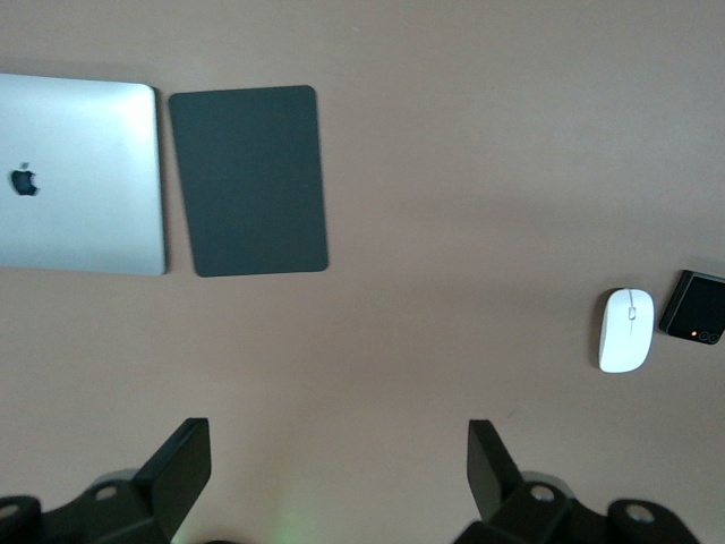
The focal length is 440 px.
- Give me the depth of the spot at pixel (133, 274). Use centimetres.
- roughly 52.9 cm
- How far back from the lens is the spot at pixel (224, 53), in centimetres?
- roughly 46.2 cm
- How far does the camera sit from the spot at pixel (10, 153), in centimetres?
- roughly 48.2 cm
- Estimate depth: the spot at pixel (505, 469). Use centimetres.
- roughly 11.7 cm
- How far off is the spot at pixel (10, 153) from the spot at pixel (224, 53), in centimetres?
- roughly 26.4 cm
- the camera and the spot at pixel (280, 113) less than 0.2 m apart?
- no
